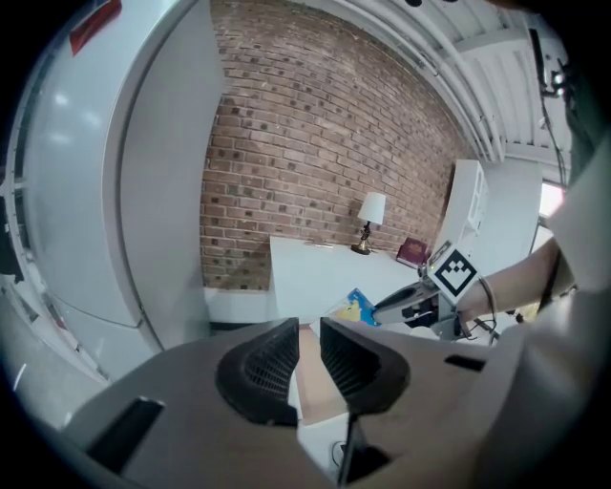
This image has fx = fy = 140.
(1) How much distance separates the camera from the spot at (x=283, y=375)? Roughly is fine.
Solution: about 8 centimeters
(2) Work out how far the spot at (x=406, y=162) is from the camera's viewpoint. Roughly is fine.
Solution: about 91 centimeters
(3) At which pixel can you see the packet, and how far away, in centimetres?
Solution: (x=357, y=307), 25 centimeters
